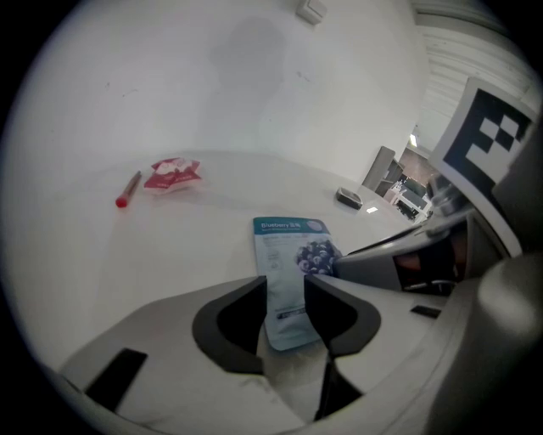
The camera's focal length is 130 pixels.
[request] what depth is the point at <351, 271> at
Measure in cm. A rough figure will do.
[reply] 10cm, roughly.
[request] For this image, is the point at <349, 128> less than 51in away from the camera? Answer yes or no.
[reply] Yes.
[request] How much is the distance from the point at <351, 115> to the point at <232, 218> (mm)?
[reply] About 758mm apart.
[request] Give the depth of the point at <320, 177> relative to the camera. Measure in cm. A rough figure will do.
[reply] Depth: 41cm.
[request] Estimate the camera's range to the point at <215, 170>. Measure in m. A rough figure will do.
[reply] 0.25m from the camera.
